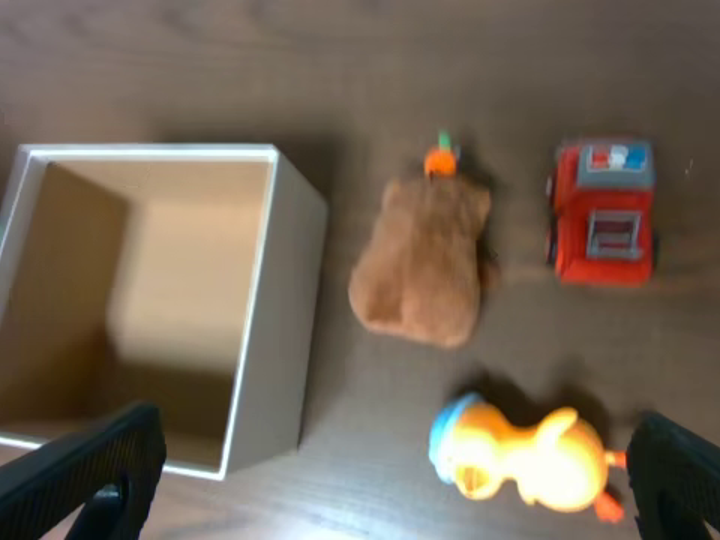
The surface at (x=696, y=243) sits 30.8 cm from the camera.
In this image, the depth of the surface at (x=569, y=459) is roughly 26.0 cm.
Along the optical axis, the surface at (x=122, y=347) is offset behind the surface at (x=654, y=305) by 9.4 cm.
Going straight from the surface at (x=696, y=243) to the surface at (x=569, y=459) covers 17.0 cm.
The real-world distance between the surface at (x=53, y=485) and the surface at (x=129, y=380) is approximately 35.2 cm.
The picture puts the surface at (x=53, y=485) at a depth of 7.3 cm.
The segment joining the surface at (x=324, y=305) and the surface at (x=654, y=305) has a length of 22.7 cm.
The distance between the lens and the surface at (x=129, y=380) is 39.3 cm.
